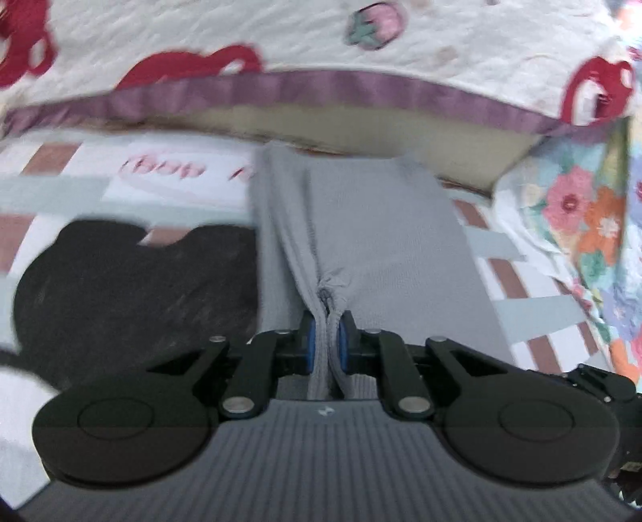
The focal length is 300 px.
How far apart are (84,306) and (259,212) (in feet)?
0.607

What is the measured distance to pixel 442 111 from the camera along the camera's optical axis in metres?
0.365

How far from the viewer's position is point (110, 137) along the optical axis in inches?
11.47

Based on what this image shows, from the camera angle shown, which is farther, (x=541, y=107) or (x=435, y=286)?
(x=541, y=107)

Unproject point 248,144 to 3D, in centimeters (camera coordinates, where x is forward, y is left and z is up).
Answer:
(37.1, 10.3, 14.6)

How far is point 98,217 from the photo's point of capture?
0.724 feet

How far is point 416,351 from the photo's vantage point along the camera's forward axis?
3.70 inches

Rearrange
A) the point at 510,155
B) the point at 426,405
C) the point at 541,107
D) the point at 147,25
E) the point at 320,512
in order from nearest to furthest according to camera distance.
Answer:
the point at 320,512 → the point at 426,405 → the point at 147,25 → the point at 541,107 → the point at 510,155

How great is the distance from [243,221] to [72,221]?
176 mm

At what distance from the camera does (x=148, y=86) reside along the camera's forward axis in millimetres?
286

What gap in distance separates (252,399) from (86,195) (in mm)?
296

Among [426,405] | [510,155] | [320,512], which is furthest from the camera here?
[510,155]

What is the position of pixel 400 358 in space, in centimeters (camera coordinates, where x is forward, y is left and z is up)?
(8.4, -2.2, -3.1)

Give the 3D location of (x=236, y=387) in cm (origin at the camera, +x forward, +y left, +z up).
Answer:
(6.7, 2.2, -3.3)

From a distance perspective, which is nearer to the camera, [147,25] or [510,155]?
[147,25]

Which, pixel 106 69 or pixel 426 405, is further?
pixel 106 69

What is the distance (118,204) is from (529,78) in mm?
567

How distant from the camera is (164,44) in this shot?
0.253 m

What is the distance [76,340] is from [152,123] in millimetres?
297

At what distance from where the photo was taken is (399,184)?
1.210 ft

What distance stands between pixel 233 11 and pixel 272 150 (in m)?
0.185

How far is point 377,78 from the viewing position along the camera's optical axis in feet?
1.084

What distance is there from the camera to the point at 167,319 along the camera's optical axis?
194 millimetres
